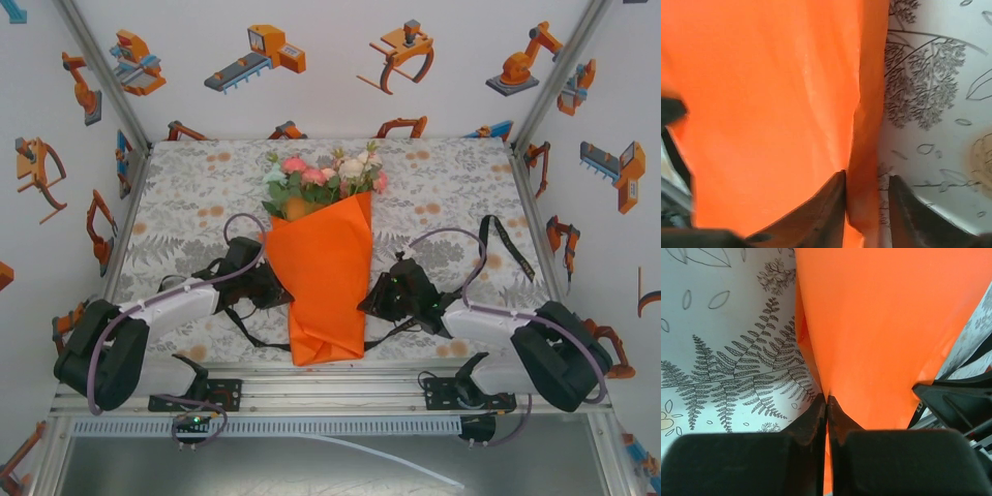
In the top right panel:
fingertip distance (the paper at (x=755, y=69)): 9.0 centimetres
